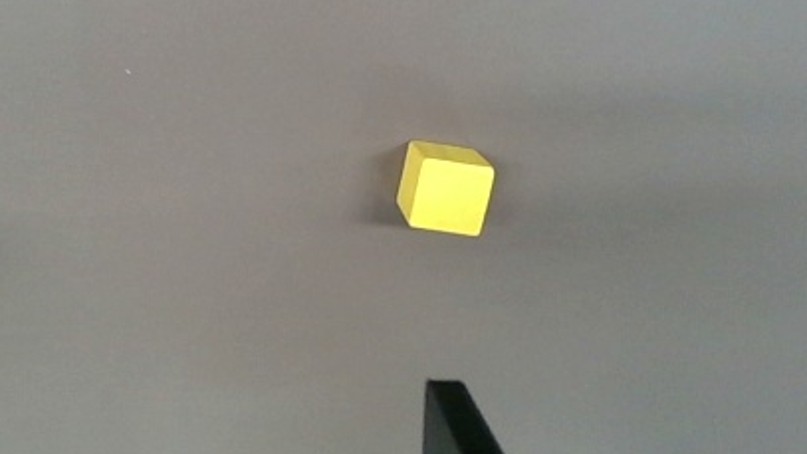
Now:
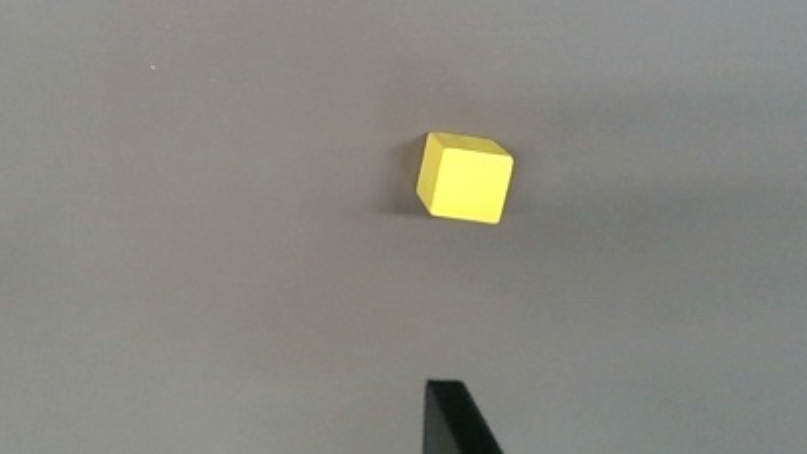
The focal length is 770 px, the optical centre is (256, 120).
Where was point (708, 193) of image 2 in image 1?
[695, 205]
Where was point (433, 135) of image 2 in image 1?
[413, 145]
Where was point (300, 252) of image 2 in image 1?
[278, 261]
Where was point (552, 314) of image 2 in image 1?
[534, 326]
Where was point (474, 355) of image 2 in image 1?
[455, 367]
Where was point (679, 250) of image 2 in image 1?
[664, 263]
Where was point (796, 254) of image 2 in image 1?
[783, 268]
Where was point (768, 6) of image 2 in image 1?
[758, 16]
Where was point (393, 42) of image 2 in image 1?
[374, 49]
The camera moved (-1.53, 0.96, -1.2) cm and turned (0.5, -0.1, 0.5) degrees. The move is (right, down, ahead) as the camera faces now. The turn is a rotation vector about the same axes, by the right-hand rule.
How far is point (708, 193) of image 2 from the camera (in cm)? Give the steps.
Match in image 1: (695, 205)
Lens distortion: small
With the camera's turn undone = (695, 205) rotated by (-0.5, 0.1, -0.5) degrees = (698, 208)
Parallax in y = 208 - 193 = 15 px
Pixels from centre = 208 - 120 = 88 px
Depth = (focal length × move down - pixels from centre × move ahead) / parallax = (770 × 0.96 - 88 × (-1.2)) / 15 = (739.2 - (-105.6)) / 15 = 844.8 / 15 = 56.3 cm
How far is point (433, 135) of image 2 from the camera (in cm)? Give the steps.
Match in image 1: (413, 145)
Lens distortion: small
With the camera's turn undone = (413, 145) rotated by (-0.5, 0.1, -0.5) degrees = (415, 150)
Parallax in x = 415 - 433 = -18 px
Pixels from centre = 415 - 256 = 159 px
Depth = (focal length × move right - pixels from centre × move ahead) / parallax = (770 × (-1.53) - 159 × (-1.2)) / (-18) = (-1178.1 - (-190.8)) / (-18) = -987.3 / (-18) = 54.8 cm
